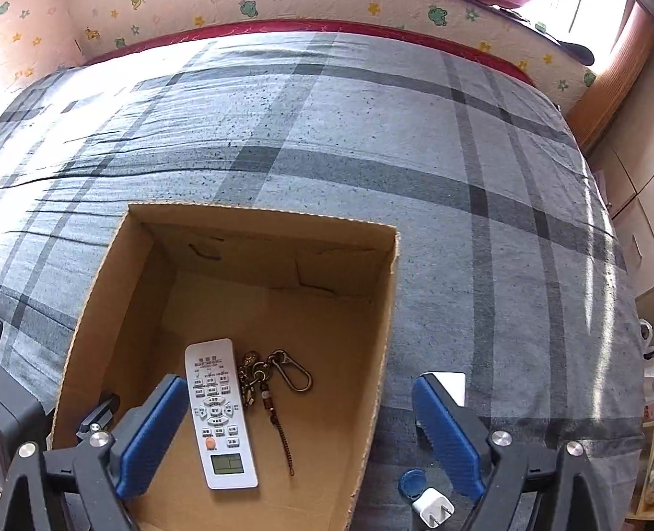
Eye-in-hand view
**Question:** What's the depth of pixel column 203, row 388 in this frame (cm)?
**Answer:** 21.9 cm

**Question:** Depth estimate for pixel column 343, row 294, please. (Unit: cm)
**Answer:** 27.9 cm

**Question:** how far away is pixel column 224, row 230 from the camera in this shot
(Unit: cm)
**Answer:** 21.2 cm

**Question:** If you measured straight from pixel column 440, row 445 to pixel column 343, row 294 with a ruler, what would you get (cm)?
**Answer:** 20.5 cm

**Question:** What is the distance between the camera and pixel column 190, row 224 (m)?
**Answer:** 0.211 m

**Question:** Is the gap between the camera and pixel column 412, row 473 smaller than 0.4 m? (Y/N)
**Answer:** Y

